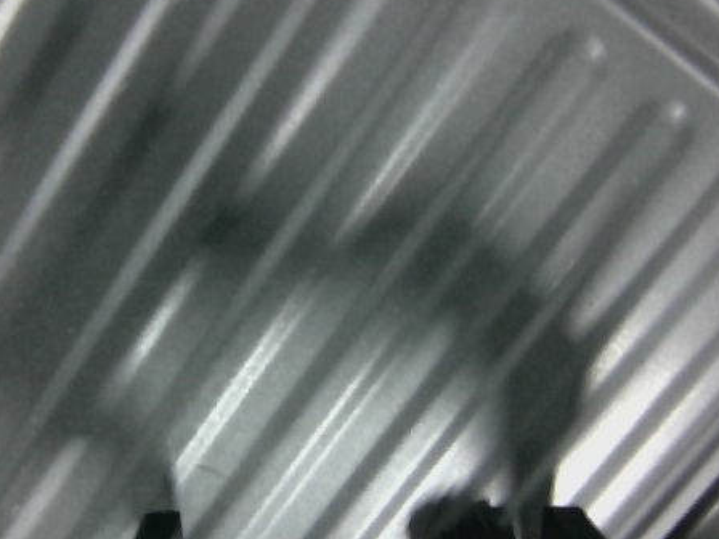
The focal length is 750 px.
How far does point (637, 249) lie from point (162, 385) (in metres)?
0.09

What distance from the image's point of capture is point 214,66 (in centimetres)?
12.8

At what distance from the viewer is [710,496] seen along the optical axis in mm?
158

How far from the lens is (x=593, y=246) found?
142mm

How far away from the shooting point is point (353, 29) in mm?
129

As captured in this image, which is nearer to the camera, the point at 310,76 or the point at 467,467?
the point at 310,76

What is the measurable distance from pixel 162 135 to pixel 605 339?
3.60 inches

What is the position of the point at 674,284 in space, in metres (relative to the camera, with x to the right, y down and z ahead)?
(0.059, 0.003, 0.145)

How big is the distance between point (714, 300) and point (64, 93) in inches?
4.95

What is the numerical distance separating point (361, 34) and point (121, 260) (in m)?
0.06

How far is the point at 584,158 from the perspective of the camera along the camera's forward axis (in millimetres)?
138

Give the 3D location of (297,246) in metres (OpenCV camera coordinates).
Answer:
(-0.011, -0.004, 0.137)

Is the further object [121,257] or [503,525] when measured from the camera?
[503,525]

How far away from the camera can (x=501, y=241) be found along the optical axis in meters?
0.14

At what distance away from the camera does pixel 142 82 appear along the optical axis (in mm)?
128

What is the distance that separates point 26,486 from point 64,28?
0.291 feet

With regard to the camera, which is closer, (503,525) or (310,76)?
(310,76)

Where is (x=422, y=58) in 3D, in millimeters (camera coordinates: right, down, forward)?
(11, -37, 131)

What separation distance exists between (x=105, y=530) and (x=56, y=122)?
3.21 inches

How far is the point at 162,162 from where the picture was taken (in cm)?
13.1

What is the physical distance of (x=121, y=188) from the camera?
132mm
